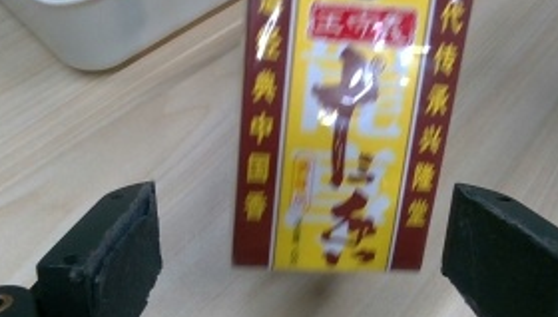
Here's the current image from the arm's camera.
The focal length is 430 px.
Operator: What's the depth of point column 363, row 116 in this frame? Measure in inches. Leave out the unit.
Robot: 4.6
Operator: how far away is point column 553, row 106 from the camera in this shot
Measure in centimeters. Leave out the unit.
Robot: 23.4
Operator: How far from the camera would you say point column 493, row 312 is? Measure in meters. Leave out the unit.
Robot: 0.085
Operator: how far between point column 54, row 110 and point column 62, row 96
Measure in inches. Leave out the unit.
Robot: 0.4
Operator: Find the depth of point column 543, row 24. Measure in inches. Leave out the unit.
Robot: 10.6
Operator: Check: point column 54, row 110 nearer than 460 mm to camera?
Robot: yes
